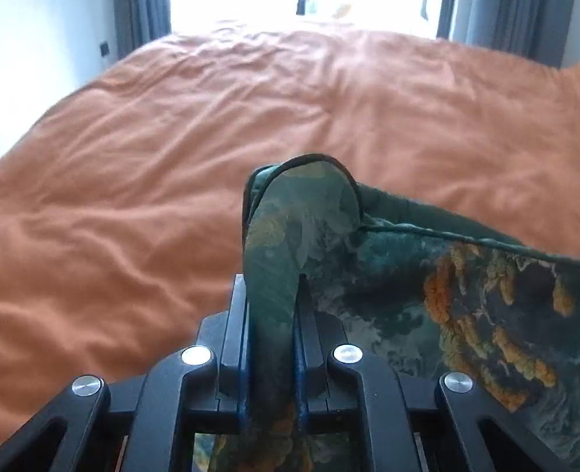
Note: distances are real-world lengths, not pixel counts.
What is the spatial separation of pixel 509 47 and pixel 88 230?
93.01 inches

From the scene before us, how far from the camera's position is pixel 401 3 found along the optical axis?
2.038 m

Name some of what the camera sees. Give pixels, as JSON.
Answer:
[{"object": "green patterned cloth", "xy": [533, 332]}]

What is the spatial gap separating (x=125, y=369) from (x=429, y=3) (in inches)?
102.12

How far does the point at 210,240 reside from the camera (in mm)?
356

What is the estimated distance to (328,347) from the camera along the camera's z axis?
0.082 m

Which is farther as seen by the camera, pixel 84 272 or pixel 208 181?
pixel 208 181

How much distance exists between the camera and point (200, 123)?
53.0cm

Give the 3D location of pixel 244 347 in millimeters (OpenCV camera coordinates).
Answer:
(-11, 27, 83)

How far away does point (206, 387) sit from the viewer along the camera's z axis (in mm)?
74

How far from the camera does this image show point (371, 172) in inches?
18.37

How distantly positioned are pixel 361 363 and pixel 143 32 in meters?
2.395

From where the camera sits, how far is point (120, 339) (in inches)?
10.37

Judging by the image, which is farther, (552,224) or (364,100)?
(364,100)

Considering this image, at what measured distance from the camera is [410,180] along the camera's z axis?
1.511 feet

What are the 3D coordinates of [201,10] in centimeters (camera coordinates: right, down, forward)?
(-60.7, -155.0, 207.4)

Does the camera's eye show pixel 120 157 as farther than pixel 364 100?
No

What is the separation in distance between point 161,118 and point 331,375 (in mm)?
563
